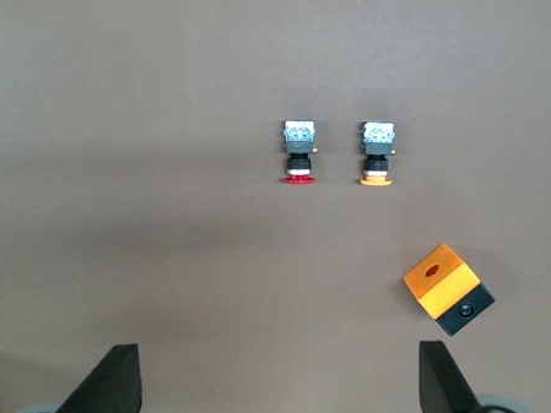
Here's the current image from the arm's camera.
How far off is point (209, 32) from the yellow-capped button at (378, 152), in cm? 24.7 cm
How far is it from point (195, 68) over to point (547, 213), in cm? 48.9 cm
Work out how far point (19, 59) is from point (529, 284). Answer in cm. 70.7 cm
distance camera the yellow-capped button at (378, 152)
Answer in cm. 55.8 cm
Distance between point (217, 60) and point (185, 259) please
Answer in cm. 25.4 cm
Depth of point (547, 213) from the viewer, in cm? 60.0 cm
Depth of point (529, 284) from the viewer, in cm? 62.5 cm
